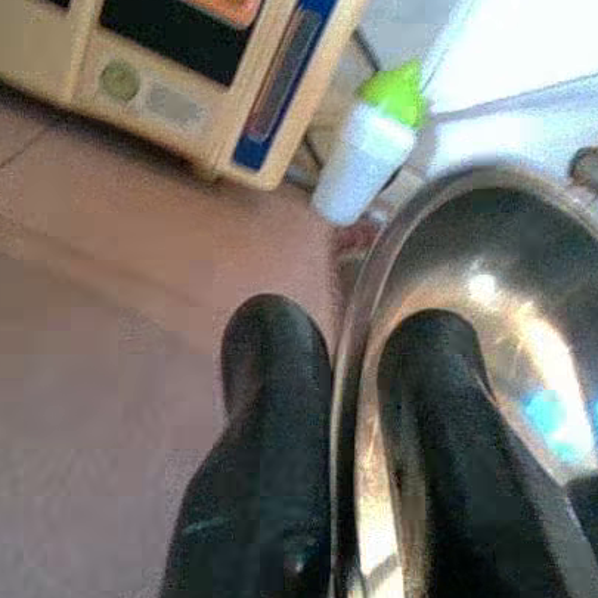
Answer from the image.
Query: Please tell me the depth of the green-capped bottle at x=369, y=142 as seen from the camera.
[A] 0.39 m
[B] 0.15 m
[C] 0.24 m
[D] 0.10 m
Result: [A]
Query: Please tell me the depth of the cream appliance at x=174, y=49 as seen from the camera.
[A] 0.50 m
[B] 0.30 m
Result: [B]
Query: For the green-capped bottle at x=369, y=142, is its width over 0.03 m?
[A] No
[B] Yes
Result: [B]
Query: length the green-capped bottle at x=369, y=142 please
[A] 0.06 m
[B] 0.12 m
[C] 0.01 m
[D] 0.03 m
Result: [B]
